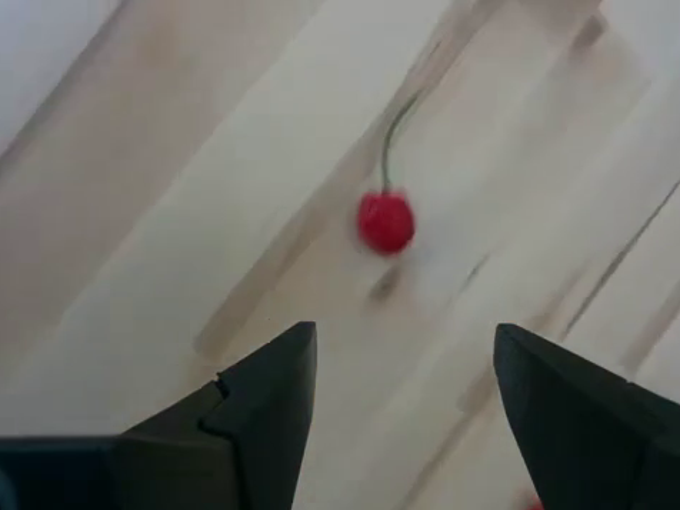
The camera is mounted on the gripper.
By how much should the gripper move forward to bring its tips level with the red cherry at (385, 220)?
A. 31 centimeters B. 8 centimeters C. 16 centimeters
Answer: B. 8 centimeters
